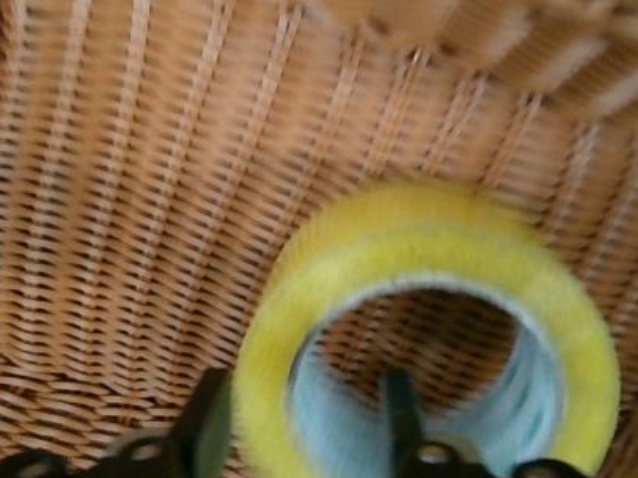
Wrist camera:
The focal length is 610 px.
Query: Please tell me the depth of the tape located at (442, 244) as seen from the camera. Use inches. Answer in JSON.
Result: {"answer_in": 6.5}
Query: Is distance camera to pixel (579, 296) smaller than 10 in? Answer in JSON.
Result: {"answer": true}
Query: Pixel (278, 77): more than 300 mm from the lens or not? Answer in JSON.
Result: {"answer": false}
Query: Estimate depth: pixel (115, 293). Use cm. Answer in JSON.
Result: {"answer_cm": 24.7}
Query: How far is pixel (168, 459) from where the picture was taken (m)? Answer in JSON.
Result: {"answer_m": 0.120}
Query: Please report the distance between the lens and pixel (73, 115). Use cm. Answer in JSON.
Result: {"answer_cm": 22.0}
